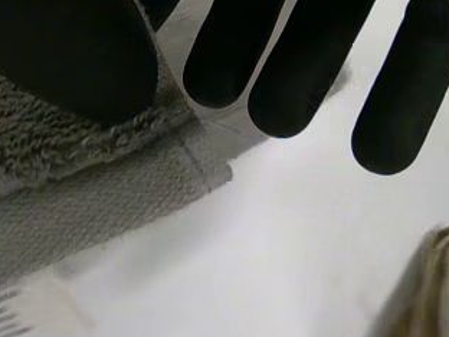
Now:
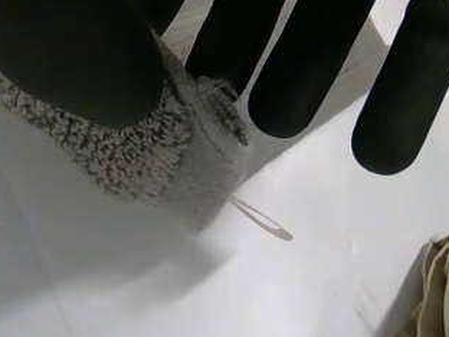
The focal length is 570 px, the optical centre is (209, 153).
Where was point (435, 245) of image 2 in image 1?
[439, 233]
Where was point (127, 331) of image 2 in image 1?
[133, 318]
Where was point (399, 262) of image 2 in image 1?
[402, 250]
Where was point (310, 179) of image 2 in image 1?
[317, 167]
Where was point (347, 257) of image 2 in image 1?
[351, 245]
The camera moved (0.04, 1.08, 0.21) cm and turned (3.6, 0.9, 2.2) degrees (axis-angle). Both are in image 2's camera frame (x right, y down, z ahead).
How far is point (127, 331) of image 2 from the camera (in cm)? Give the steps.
Match in image 1: (133, 318)
Lens distortion: small
Corrected for the turn = (133, 318) rotated by (-3.6, -0.9, -2.2) degrees = (129, 361)
Disparity in y = 361 − 331 = 30 px
Pixels from centre = 361 − 153 = 208 px
Depth = (focal length × move down − pixels from centre × move ahead) / disparity = (570 × 1.08 − 208 × 0.21) / 30 = (615.6 − 43.68) / 30 = 571.92 / 30 = 19.1 cm
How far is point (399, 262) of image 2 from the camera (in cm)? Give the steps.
Match in image 1: (402, 250)
Lens distortion: small
Corrected for the turn = (402, 250) rotated by (-3.6, -0.9, -2.2) degrees = (399, 279)
Disparity in y = 279 − 262 = 17 px
Pixels from centre = 279 − 153 = 126 px
Depth = (focal length × move down − pixels from centre × move ahead) / disparity = (570 × 1.08 − 126 × 0.21) / 17 = (615.6 − 26.46) / 17 = 589.14 / 17 = 34.7 cm
